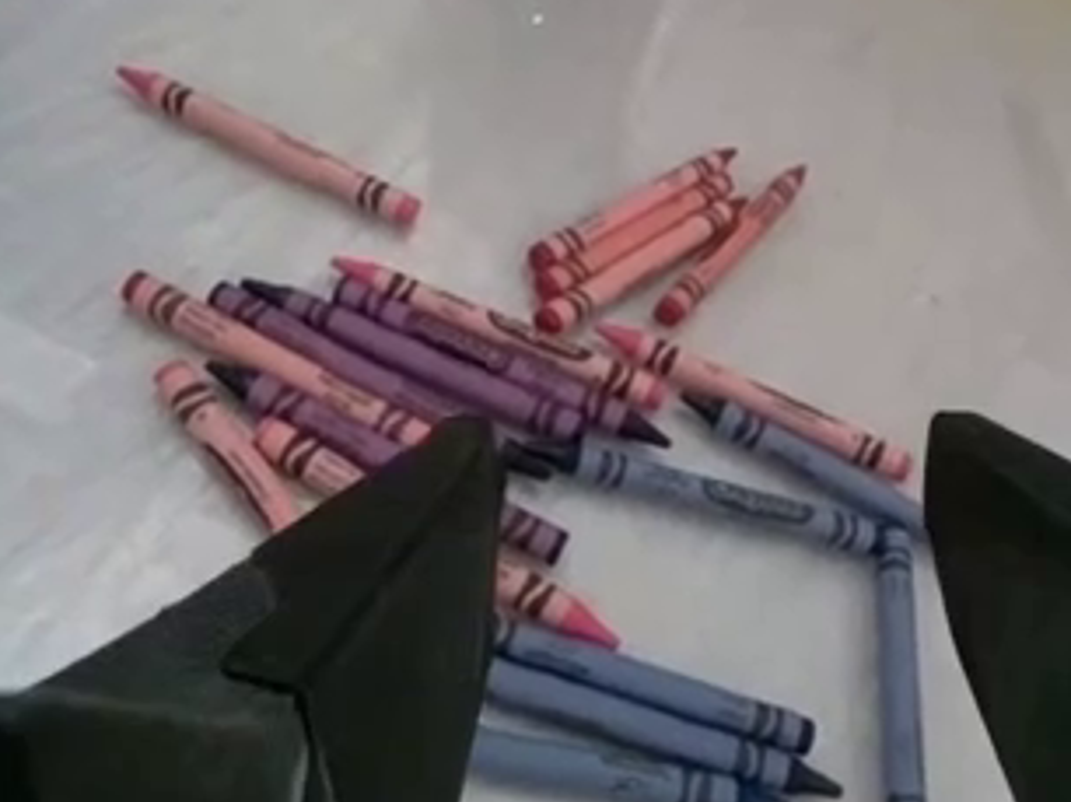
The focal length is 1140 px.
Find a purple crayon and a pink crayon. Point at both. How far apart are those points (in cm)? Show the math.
Purple crayon: at (523, 369), depth ≈ 28.5 cm
Pink crayon: at (204, 117), depth ≈ 31.4 cm
Difference in the image plane ≈ 11.3 cm
Depth difference = 31.4 − 28.5 = 2.9 cm
Total distance = √(difference in the image plane² + depth difference²) = √(11.3² + 2.9²) = 11.7 cm
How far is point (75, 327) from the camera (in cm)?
26.4
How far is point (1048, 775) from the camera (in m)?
0.08
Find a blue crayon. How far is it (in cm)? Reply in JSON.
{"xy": [610, 670], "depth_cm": 23.7}
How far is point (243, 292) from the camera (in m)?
0.28
